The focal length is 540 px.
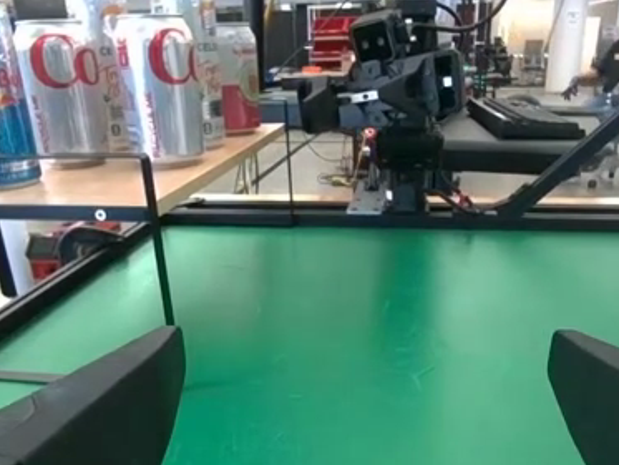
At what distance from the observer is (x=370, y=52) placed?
1.911 feet

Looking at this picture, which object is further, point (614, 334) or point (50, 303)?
point (50, 303)

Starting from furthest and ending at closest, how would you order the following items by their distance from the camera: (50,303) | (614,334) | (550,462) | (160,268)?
(50,303)
(614,334)
(160,268)
(550,462)

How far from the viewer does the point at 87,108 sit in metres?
0.480

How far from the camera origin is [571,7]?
3.363m

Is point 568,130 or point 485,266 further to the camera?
point 568,130

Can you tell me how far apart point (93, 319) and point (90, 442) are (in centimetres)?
48.7

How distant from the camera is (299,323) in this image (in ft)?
1.629

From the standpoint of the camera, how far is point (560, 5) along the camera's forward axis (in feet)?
11.128

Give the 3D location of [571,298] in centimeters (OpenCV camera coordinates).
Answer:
(25.8, 6.5, 51.9)

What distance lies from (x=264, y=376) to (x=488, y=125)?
33.84 inches

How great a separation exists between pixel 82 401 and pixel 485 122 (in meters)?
1.157

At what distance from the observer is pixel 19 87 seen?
1.371 ft

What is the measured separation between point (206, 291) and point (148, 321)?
7.6 cm

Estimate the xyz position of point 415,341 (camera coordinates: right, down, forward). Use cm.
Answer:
(9.1, 9.3, 45.4)

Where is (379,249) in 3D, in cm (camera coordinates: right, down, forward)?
(8.7, 2.2, 66.7)

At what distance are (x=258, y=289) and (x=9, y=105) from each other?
0.924 feet

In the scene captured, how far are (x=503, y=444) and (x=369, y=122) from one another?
14.87 inches

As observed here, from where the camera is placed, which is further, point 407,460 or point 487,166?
point 487,166

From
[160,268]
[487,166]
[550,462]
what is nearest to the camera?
[550,462]

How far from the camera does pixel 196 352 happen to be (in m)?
0.453

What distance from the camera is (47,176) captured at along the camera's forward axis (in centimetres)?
44.7

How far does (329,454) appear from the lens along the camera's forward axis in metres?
0.331
